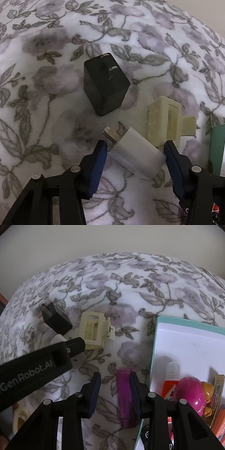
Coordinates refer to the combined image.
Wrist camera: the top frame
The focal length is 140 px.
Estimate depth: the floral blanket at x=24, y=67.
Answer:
14.8 centimeters
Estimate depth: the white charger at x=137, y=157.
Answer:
10.4 centimeters
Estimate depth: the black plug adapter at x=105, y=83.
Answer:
10.4 centimeters
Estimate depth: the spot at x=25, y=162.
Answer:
12.0 centimeters
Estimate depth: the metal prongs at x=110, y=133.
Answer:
12.4 centimeters
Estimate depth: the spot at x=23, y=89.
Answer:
14.1 centimeters
